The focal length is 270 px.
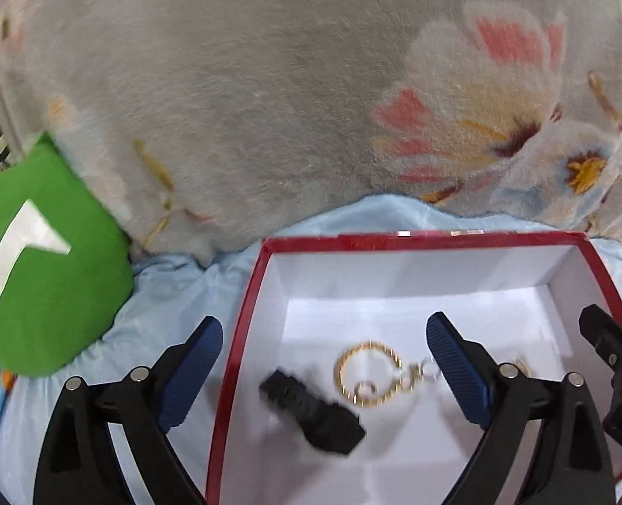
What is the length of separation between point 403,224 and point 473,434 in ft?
0.69

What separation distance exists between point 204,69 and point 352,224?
19.7 cm

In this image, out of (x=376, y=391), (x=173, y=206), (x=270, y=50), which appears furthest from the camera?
(x=173, y=206)

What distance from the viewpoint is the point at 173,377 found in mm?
72

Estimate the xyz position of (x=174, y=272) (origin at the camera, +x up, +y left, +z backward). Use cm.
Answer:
(-2.9, 18.8, -33.9)

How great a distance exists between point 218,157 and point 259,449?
25.2 centimetres

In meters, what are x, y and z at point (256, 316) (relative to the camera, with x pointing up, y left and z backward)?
(-0.048, 0.041, -0.198)

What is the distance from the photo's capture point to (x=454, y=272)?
227mm

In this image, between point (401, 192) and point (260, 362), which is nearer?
point (260, 362)

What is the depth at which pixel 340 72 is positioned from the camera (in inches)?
6.45

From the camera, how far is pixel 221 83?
174mm

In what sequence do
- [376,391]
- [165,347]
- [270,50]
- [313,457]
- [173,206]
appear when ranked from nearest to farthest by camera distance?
[270,50]
[313,457]
[376,391]
[165,347]
[173,206]

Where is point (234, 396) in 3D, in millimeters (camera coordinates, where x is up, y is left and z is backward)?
(-91, 48, -149)

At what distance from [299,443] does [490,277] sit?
9.36 inches

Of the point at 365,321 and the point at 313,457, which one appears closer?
the point at 313,457

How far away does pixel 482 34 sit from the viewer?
0.376 feet

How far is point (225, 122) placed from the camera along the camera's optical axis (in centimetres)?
20.1

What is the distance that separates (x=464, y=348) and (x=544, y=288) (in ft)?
0.89

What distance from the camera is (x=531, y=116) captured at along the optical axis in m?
0.16

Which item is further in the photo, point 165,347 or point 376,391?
point 165,347

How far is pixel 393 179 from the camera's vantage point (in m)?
0.24

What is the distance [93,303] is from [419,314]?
38.7 cm

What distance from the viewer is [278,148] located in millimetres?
225
